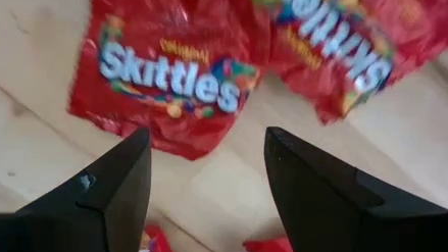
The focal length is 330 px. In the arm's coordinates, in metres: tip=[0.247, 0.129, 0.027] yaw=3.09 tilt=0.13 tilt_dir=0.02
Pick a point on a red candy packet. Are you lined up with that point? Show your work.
Red candy packet: at (165, 86)
Spot straight below the gripper: (219, 118)
Offset right in the picture: about -0.021 m
Offset up in the picture: about 0.012 m
Picture right, in the arm's axes = (cos(yaw), sin(yaw)) = (cos(3.09), sin(3.09)) = (-0.999, 0.052)
Picture up, in the arm's axes = (-sin(yaw), cos(yaw)) = (-0.052, -0.999)
Move = offset right * picture right + offset up * picture up = -0.021 * (-0.999, 0.052) + 0.012 * (-0.052, -0.999) = (0.020, -0.013) m
New position = tip + move = (0.247, 0.129) + (0.020, -0.013) = (0.267, 0.116) m
Distance to move = sqrt(0.020^2 + (-0.013)^2) = 0.024 m
Lined up (within 0.02 m)? 0.024 >= 0.02, so no
